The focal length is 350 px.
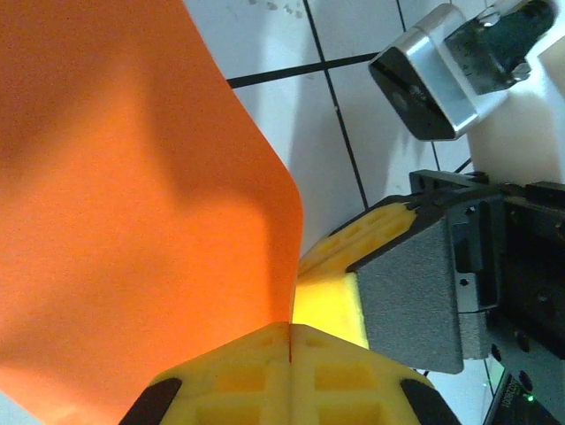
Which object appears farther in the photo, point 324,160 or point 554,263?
point 324,160

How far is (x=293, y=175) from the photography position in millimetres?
158

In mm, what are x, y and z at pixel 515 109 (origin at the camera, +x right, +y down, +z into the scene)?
(79, -35, 118)

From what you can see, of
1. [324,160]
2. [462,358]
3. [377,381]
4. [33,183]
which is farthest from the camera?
[324,160]

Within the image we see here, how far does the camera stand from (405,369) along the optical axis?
6.7 cm

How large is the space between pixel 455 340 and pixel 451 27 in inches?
4.09

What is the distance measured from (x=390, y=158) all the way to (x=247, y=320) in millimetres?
137

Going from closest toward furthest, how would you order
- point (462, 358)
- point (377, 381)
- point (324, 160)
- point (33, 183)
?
point (377, 381) → point (33, 183) → point (462, 358) → point (324, 160)

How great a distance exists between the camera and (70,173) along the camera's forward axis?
0.10 m

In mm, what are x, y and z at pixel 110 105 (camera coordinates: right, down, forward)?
(-52, -32, 105)

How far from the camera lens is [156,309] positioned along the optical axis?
111mm

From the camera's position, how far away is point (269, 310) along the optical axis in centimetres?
13.8

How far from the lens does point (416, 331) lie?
12.0 centimetres

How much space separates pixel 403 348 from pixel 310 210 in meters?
0.07

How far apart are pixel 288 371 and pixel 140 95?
9.3 cm

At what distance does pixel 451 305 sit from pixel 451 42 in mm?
86

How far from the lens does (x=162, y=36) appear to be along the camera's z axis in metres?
0.12

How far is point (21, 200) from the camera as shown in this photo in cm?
9.0

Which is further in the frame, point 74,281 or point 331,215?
point 331,215

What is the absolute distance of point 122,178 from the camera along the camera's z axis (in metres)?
0.11

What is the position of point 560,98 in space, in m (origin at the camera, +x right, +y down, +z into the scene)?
(0.086, -0.035, 0.107)

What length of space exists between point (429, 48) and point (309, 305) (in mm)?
98

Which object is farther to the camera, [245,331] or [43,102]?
[245,331]
